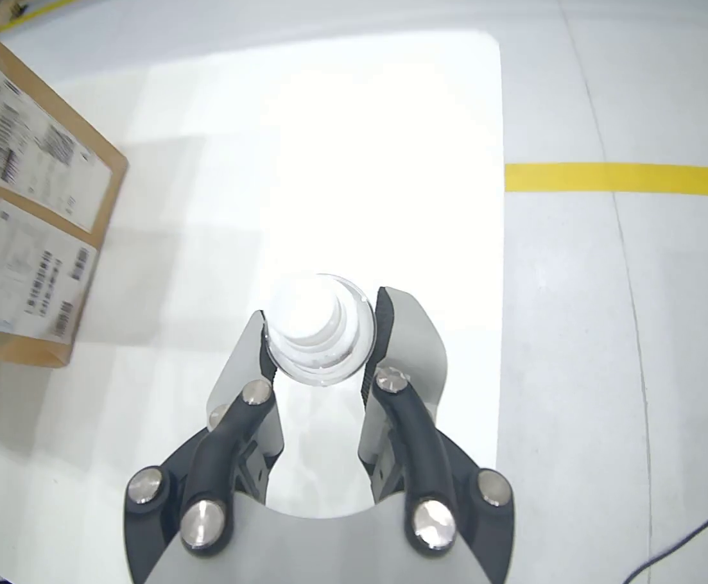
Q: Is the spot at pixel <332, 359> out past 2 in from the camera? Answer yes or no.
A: Yes
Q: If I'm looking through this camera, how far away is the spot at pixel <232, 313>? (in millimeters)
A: 270
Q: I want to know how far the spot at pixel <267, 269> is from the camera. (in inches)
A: 10.9
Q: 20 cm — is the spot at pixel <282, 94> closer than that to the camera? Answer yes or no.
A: No
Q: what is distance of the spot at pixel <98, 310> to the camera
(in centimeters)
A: 29.0
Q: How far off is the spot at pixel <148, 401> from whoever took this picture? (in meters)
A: 0.258
